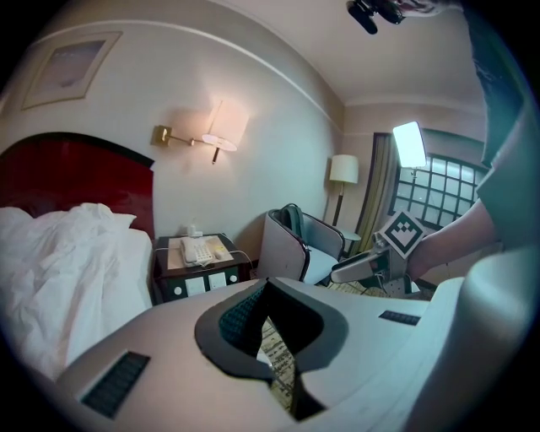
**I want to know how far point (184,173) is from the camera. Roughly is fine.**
0.78 meters.

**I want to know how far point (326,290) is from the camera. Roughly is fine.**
0.08 meters.

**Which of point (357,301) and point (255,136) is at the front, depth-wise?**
Point (357,301).

